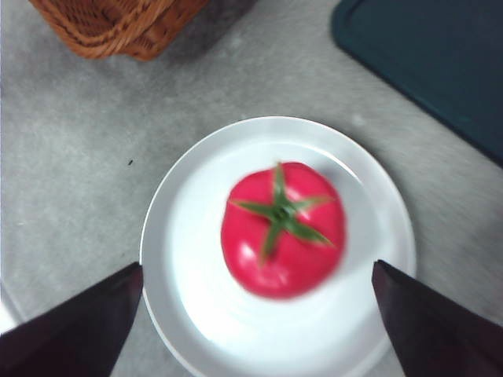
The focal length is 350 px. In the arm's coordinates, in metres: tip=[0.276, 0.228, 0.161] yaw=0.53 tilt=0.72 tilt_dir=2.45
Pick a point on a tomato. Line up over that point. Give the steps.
Tomato: at (283, 229)
Spot straight below the gripper: (298, 282)
Error right in the image ~ -0.006 m
Error up in the image ~ 0.027 m
Image right, in the arm's axes = (cos(yaw), sin(yaw)) = (cos(0.53), sin(0.53)) = (0.863, 0.506)
Image up, in the arm's axes = (-sin(yaw), cos(yaw)) = (-0.506, 0.863)
Move = error right * image right + error up * image up = -0.006 * (0.863, 0.506) + 0.027 * (-0.506, 0.863) = (-0.019, 0.020) m
Goal = tip + move = (0.276, 0.228) + (-0.019, 0.020) = (0.257, 0.248) m
Distance to move = sqrt((-0.019)**2 + 0.020**2) = 0.028 m
Lined up before the move (within 0.02 m)? 0.028 >= 0.02, so no
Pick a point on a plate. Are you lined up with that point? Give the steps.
Plate: at (189, 236)
Spot straight below the gripper: (298, 282)
Error right in the image ~ -0.089 m
Error up in the image ~ 0.034 m
Image right, in the arm's axes = (cos(yaw), sin(yaw)) = (cos(0.53), sin(0.53)) = (0.863, 0.506)
Image up, in the arm's axes = (-sin(yaw), cos(yaw)) = (-0.506, 0.863)
Move = error right * image right + error up * image up = -0.089 * (0.863, 0.506) + 0.034 * (-0.506, 0.863) = (-0.094, -0.016) m
Goal = tip + move = (0.276, 0.228) + (-0.094, -0.016) = (0.182, 0.212) m
Distance to move = sqrt((-0.094)**2 + (-0.016)**2) = 0.095 m
Lined up (within 0.02 m)? 0.095 >= 0.02, so no
